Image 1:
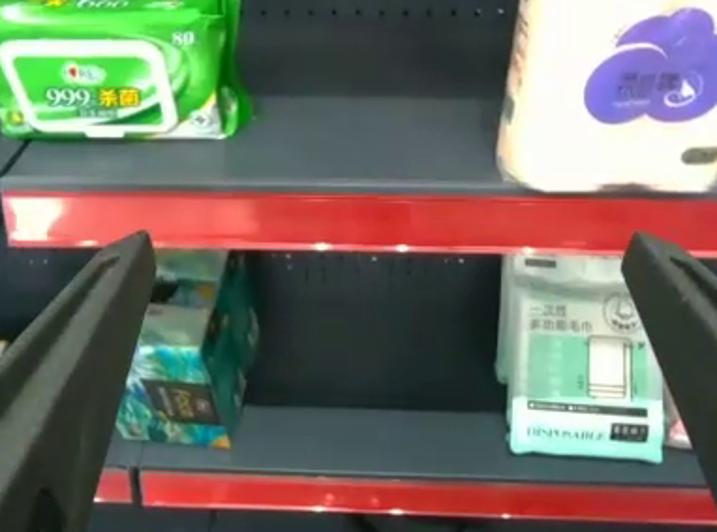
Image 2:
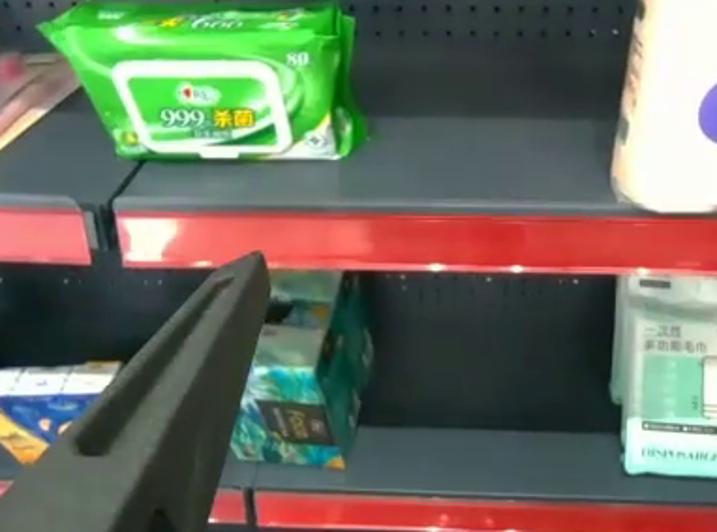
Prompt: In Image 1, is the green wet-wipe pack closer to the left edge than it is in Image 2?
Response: yes

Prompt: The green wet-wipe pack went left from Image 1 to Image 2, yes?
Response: no

